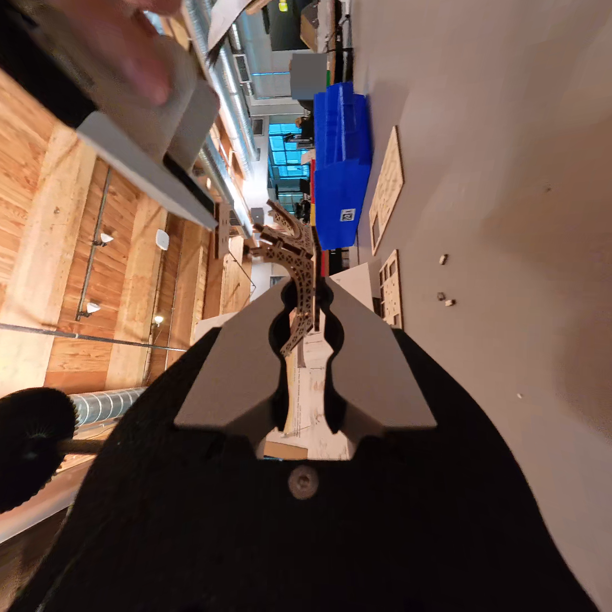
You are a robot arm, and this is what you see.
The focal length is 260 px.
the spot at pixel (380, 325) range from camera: 9.8 centimeters
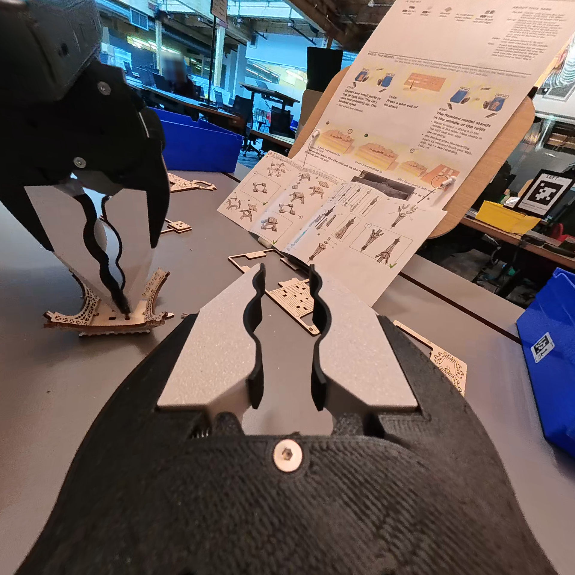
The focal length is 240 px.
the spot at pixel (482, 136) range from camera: 35.0 centimeters
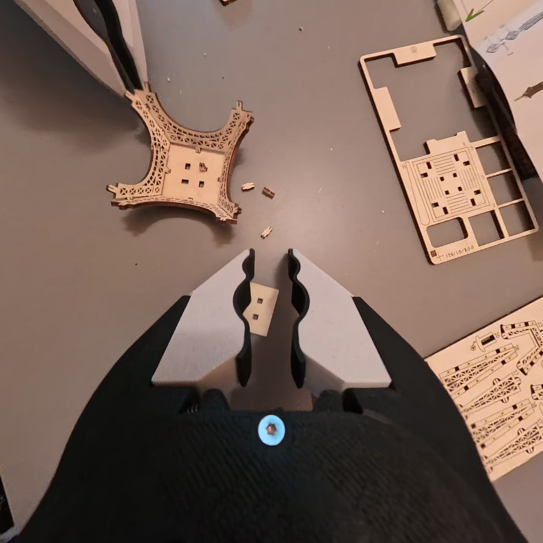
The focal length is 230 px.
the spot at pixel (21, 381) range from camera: 14.0 centimeters
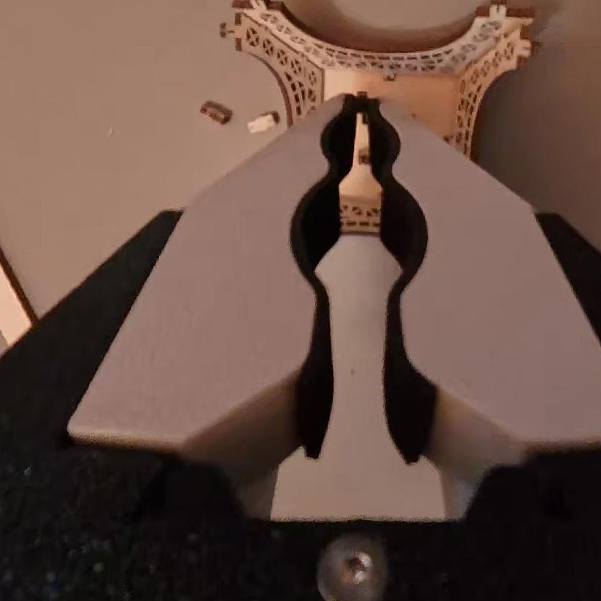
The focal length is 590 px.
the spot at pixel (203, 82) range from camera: 16.9 centimeters
